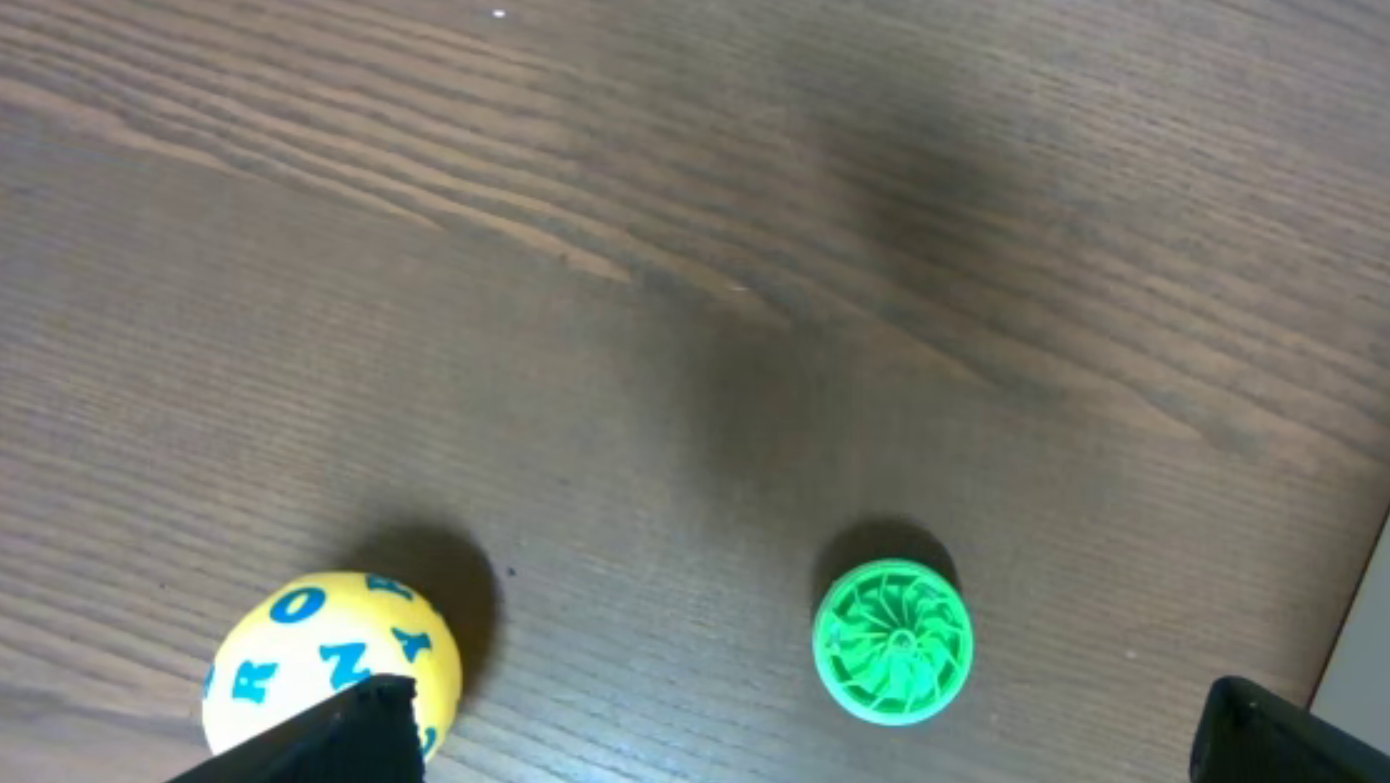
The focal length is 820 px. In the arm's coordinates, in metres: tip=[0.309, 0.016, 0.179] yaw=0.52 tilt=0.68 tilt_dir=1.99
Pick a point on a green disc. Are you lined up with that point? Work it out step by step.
Green disc: pixel (893, 631)
Spot straight below the gripper: (746, 649)
Offset right in the picture ≈ 0.047 m
Offset up in the picture ≈ 0.007 m
Picture right, in the arm's axes = (cos(yaw), sin(yaw)) = (cos(0.52), sin(0.52)) = (0.868, 0.497)
Picture up, in the arm's axes = (-sin(yaw), cos(yaw)) = (-0.497, 0.868)
Move = offset right * picture right + offset up * picture up = 0.047 * (0.868, 0.497) + 0.007 * (-0.497, 0.868) = (0.037, 0.029) m
New position = tip + move = (0.309, 0.016) + (0.037, 0.029) = (0.346, 0.045) m
Length of the move = sqrt(0.037^2 + 0.029^2) = 0.047 m
Lined up (within 0.02 m)? 0.047 >= 0.02, so no
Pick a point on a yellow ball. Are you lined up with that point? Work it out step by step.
Yellow ball: pixel (343, 629)
Spot straight below the gripper: (746, 649)
Offset right in the picture ≈ -0.110 m
Offset up in the picture ≈ 0.007 m
Picture right, in the arm's axes = (cos(yaw), sin(yaw)) = (cos(0.52), sin(0.52)) = (0.868, 0.497)
Picture up, in the arm's axes = (-sin(yaw), cos(yaw)) = (-0.497, 0.868)
Move = offset right * picture right + offset up * picture up = -0.110 * (0.868, 0.497) + 0.007 * (-0.497, 0.868) = (-0.099, -0.049) m
New position = tip + move = (0.309, 0.016) + (-0.099, -0.049) = (0.210, -0.033) m
Length of the move = sqrt((-0.099)^2 + (-0.049)^2) = 0.110 m
Lined up (within 0.02 m)? 0.110 >= 0.02, so no
